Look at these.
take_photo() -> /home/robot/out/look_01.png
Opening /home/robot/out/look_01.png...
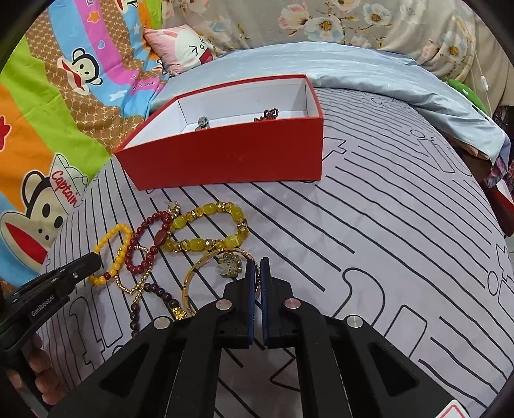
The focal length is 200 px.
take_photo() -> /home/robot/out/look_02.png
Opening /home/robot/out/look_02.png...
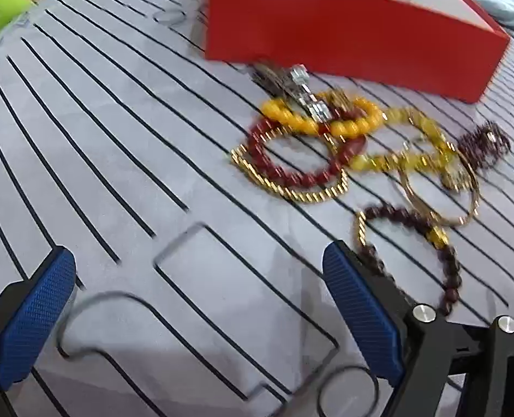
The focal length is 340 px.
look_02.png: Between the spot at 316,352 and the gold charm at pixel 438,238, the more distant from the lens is the gold charm at pixel 438,238.
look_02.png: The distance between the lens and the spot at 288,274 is 13.5 cm.
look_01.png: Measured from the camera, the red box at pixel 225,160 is 17.9 cm away.
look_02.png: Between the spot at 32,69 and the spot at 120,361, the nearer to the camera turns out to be the spot at 120,361.
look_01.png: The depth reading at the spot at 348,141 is 22.0 cm.
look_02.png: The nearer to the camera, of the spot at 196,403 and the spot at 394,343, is the spot at 394,343.
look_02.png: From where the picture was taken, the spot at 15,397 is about 8.6 cm away.
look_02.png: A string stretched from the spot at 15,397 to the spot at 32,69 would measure 20.3 cm.
